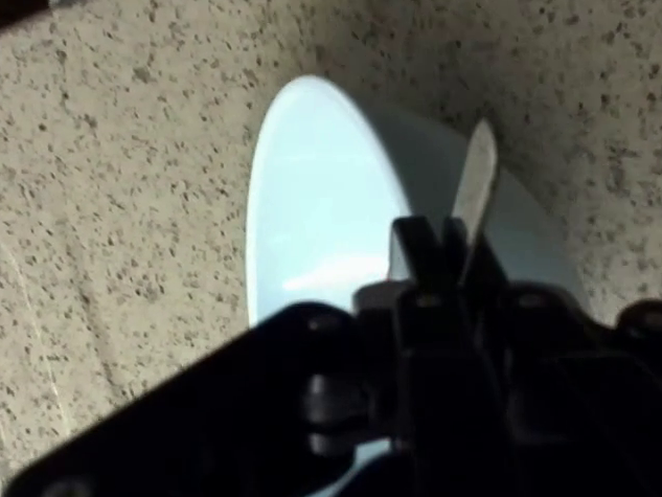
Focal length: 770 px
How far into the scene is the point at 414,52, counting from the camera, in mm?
Approximately 317 millimeters.

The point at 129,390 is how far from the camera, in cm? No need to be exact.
About 37 centimeters from the camera.

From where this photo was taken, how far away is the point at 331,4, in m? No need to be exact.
It's about 0.32 meters away.

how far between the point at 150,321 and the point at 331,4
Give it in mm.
Roughly 167 millimeters.

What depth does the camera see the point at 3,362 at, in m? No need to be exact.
0.38 meters, roughly.

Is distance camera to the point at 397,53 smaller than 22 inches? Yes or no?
Yes

